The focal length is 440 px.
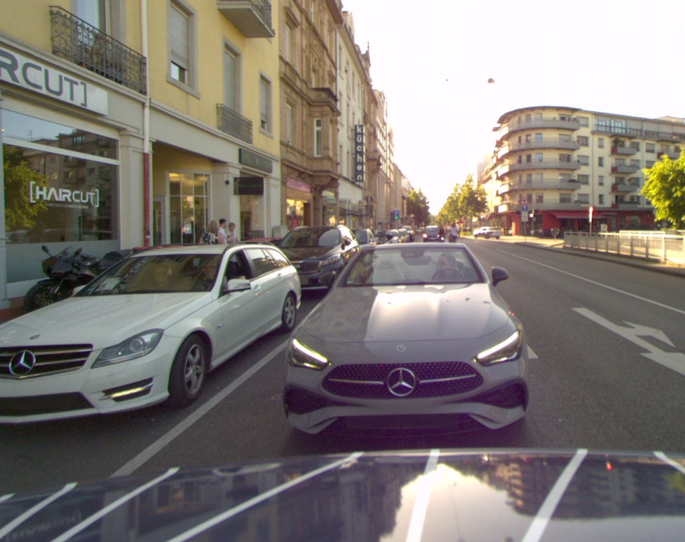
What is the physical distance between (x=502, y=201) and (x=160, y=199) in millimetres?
65035

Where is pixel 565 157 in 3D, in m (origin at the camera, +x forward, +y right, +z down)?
(55.68, 31.61, -15.89)

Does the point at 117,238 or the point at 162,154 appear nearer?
the point at 117,238

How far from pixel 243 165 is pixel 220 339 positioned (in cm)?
1205

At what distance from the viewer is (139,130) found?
35.9ft

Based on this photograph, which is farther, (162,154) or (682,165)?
(682,165)

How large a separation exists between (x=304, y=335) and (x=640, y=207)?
7103 centimetres

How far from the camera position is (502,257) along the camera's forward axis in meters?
21.1

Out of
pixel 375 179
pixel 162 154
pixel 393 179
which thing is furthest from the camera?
pixel 393 179

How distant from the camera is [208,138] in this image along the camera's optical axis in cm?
1386

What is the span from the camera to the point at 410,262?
15.5 ft

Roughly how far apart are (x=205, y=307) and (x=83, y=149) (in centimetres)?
971

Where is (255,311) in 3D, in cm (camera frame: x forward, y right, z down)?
(591, -101, 49)

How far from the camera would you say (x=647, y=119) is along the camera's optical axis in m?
57.3

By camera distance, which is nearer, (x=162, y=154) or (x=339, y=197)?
(x=162, y=154)

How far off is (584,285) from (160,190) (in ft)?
42.5

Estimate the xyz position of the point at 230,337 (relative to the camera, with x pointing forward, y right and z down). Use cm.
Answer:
(523, -114, 71)

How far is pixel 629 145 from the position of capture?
57.6m

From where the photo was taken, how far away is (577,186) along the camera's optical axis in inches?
2146

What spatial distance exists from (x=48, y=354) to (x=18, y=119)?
6233 mm

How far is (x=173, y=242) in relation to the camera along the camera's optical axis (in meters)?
17.1

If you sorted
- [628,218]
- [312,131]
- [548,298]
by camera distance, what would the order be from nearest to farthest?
[548,298] < [312,131] < [628,218]

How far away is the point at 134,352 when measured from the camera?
4053mm
